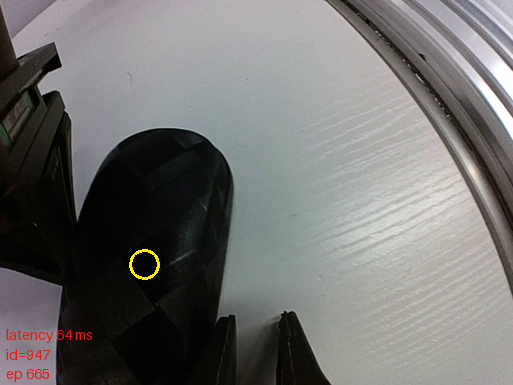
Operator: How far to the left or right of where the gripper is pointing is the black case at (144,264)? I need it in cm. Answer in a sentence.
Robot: To be in line with the black case at (144,264), the fingertips should slide 3.2 centimeters left.
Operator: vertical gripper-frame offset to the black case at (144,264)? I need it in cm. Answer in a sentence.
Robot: Relative to where the jaws point in the wrist view, the black case at (144,264) is 3.2 centimeters up.
